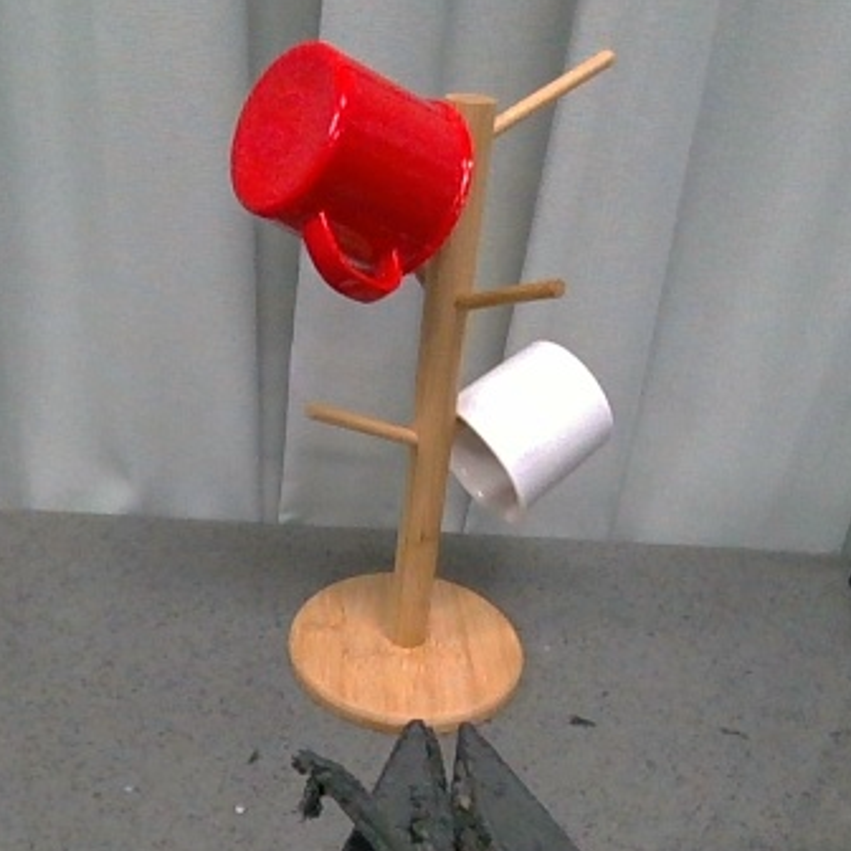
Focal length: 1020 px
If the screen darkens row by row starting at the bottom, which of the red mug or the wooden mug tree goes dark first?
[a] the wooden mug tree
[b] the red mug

[a] the wooden mug tree

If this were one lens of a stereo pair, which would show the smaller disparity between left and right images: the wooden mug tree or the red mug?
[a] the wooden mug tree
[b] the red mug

[a] the wooden mug tree

